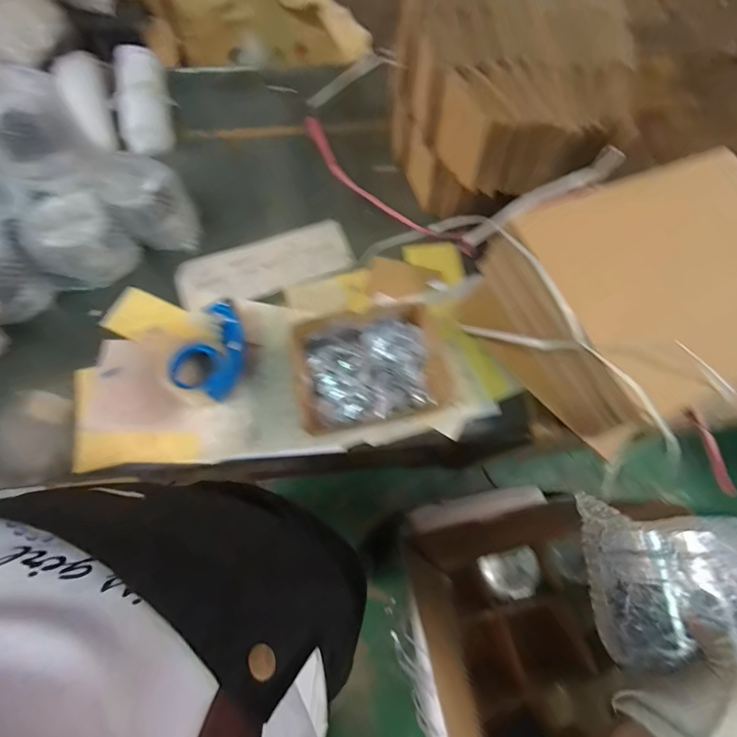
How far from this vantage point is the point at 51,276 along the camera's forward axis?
1.862 feet

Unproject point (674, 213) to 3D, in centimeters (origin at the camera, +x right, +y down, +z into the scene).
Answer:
(49.3, -25.0, 59.0)

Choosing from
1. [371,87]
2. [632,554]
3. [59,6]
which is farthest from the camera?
[59,6]

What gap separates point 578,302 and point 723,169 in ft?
0.891

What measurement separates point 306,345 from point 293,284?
15.0cm

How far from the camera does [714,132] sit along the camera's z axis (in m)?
0.802

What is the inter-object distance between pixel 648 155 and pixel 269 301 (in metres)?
0.848

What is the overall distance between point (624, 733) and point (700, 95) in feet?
3.847

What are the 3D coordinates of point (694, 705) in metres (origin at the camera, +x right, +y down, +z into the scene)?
(0.227, 0.234, 0.254)

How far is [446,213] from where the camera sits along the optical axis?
654 millimetres

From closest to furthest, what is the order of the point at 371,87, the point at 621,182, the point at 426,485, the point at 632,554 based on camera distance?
1. the point at 632,554
2. the point at 621,182
3. the point at 371,87
4. the point at 426,485

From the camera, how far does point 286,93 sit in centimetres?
78.1

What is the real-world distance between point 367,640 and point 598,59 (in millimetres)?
1545

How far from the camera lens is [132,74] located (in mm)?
704

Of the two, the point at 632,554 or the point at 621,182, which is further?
the point at 621,182

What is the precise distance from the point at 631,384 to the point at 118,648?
519 millimetres

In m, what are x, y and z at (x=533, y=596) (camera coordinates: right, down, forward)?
(0.267, 0.371, 0.593)

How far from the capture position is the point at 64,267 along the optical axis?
56.4 cm

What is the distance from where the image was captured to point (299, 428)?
544mm

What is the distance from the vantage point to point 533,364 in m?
0.562

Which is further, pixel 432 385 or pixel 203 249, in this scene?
pixel 203 249

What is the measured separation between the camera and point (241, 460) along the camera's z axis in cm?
53.2

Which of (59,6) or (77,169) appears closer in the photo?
(77,169)
